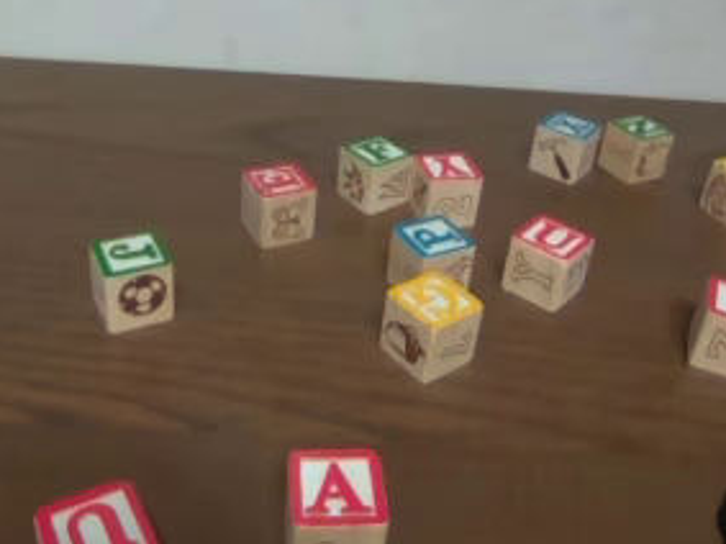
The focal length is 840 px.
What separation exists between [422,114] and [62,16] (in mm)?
269

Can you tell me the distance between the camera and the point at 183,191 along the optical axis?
462 millimetres

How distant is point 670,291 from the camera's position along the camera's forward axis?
428 millimetres

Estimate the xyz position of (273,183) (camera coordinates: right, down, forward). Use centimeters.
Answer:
(-4.6, -4.5, 41.6)

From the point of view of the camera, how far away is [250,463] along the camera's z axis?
1.023ft

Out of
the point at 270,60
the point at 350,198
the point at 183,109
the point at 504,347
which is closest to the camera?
the point at 504,347

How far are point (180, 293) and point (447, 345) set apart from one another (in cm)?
12.7

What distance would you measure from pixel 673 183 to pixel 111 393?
361 mm

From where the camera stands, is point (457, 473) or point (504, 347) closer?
point (457, 473)

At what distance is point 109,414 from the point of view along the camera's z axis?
324 mm

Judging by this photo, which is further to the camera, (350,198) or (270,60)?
(270,60)

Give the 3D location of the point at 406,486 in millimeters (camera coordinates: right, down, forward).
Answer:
(15, 77, 311)

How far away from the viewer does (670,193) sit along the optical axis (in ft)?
1.679

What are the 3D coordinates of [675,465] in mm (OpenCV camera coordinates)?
(119, 74, 334)

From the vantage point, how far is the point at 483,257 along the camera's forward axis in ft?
1.430

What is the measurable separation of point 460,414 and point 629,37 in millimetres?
379

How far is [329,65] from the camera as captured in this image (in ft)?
1.997

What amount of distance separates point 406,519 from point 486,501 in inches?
1.22

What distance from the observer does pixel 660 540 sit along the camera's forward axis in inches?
12.02

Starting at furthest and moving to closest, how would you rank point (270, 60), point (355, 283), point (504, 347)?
point (270, 60)
point (355, 283)
point (504, 347)

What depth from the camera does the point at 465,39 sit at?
602 millimetres

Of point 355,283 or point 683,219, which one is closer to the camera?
point 355,283

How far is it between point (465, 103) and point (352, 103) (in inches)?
3.22
